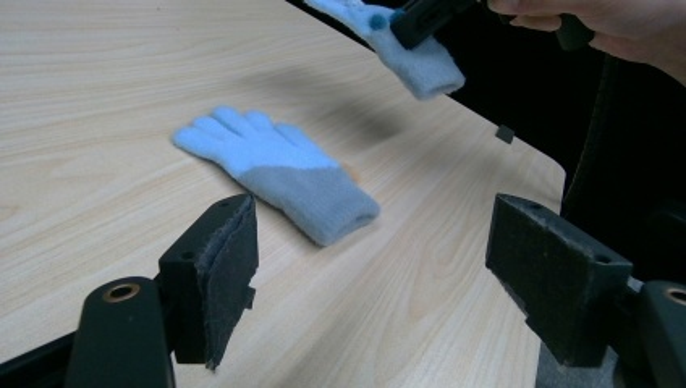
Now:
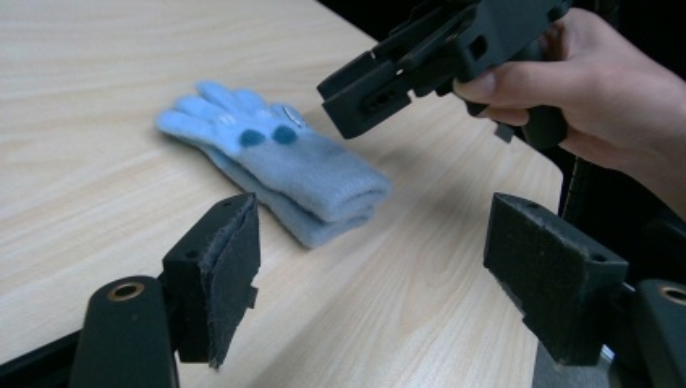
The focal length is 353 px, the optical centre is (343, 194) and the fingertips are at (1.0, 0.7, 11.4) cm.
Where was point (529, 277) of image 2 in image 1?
[512, 255]
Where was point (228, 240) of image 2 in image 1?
[242, 219]
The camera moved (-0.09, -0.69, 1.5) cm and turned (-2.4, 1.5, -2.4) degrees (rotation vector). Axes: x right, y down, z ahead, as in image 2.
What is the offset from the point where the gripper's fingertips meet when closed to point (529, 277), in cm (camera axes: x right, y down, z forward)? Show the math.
Same point in image 1: (512, 255)
Lens distortion: small
Without the rotation = (512, 255) rotated by (2.4, -1.5, 2.4) degrees = (497, 246)
Shift in x = 497 − 529 = -32 px
Pixels from centre = 497 − 343 = 154 px
Depth = (focal length × move right − pixels from centre × move ahead) / shift = (353 × (-0.09) − 154 × 1.5) / (-32) = (-31.77 − 231) / (-32) = -262.77 / (-32) = 8.2 cm
Right of the camera = (x − centre x) × depth / focal length = (529 − 343) × 8.2 / 353 = 4.3 cm
Down from the camera = (y − centre y) × depth / focal length = (277 − 194) × 8.2 / 353 = 1.9 cm
Offset = (right, down, depth) − fingertips = (4.3, 1.9, 8.2) − (1.0, 0.7, 11.4) = (3.3, 1.2, -3.2) cm
Is that point where the fingertips would close? maybe
